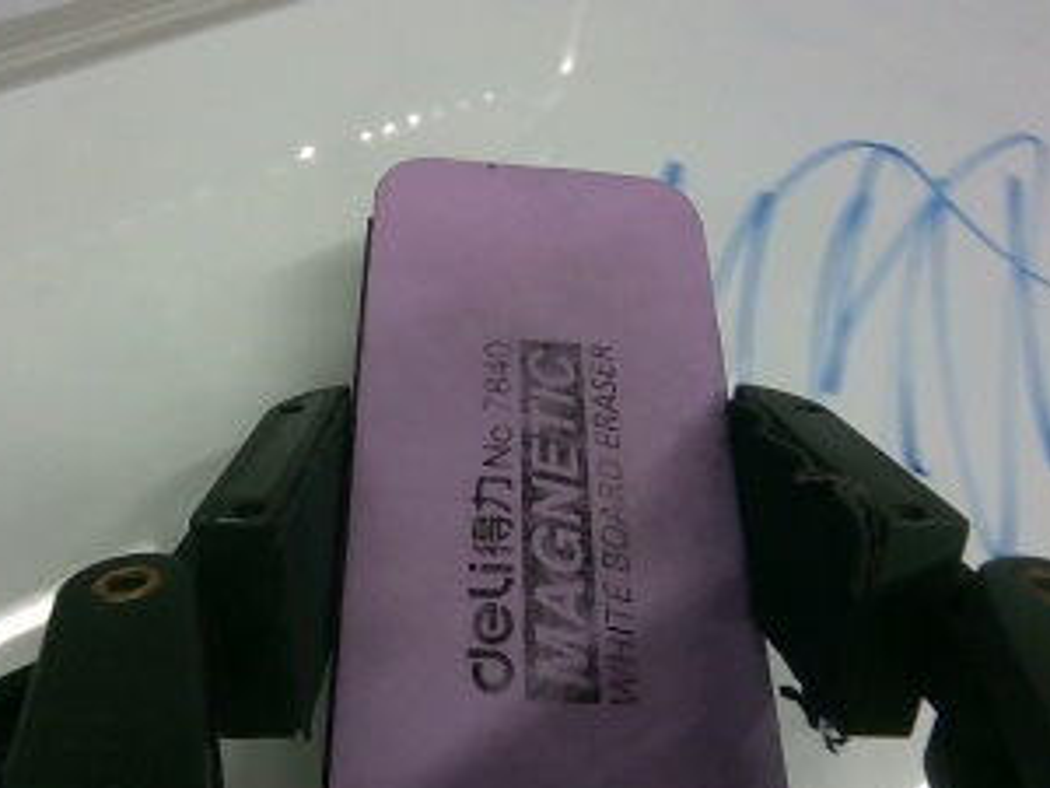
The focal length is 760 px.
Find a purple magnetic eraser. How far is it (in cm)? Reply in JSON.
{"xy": [554, 691], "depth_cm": 7.5}
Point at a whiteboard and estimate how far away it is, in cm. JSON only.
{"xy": [43, 274], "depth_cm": 13.3}
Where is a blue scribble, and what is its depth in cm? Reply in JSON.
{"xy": [908, 267], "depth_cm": 15.3}
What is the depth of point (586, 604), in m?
0.079
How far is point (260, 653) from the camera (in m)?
0.071
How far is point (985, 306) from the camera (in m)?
0.151
